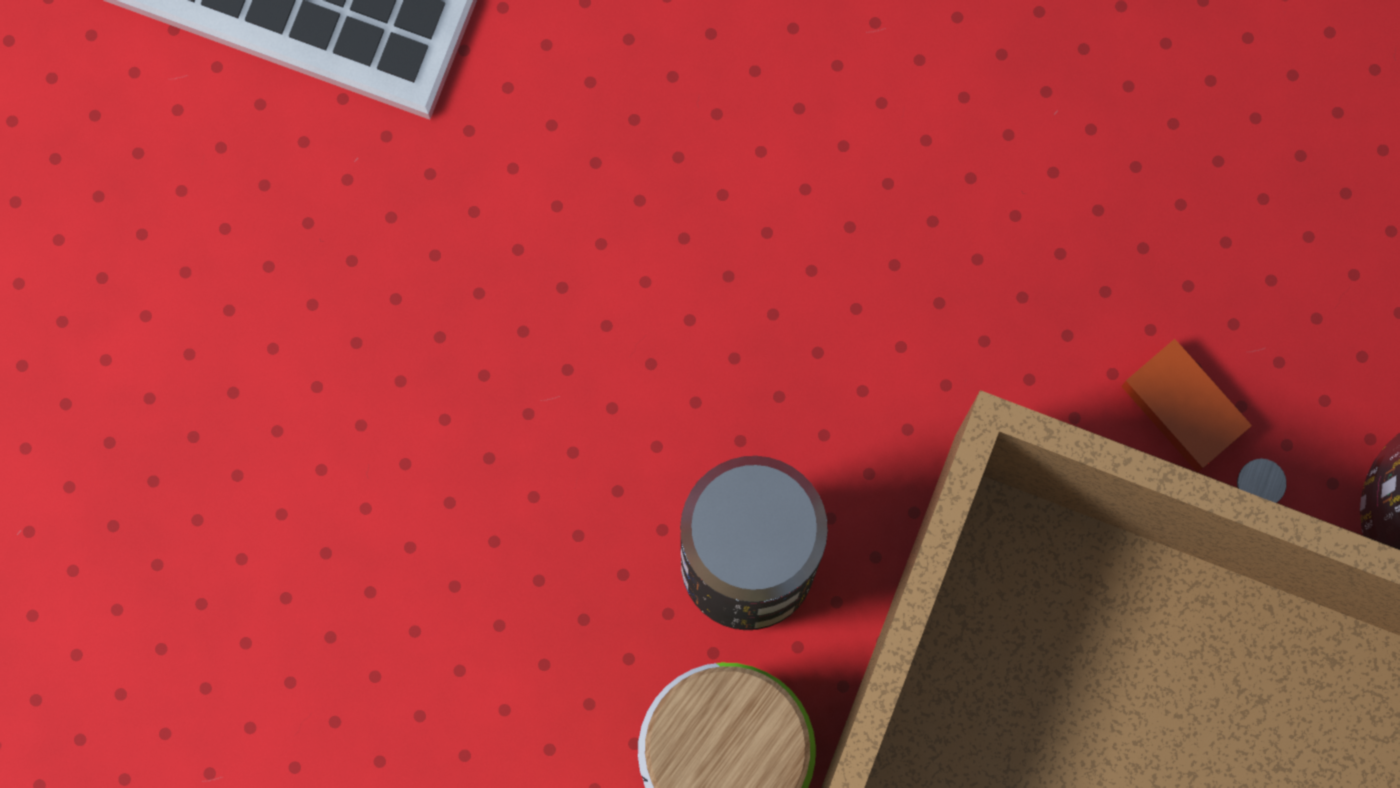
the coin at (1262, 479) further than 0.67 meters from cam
yes
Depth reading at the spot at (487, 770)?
approximately 1.36 meters
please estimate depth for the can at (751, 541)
approximately 1.24 meters
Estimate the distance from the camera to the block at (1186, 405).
approximately 1.37 meters
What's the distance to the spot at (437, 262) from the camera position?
approximately 1.39 meters
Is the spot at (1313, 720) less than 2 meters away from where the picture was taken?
yes
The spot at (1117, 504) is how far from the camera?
approximately 1.32 meters
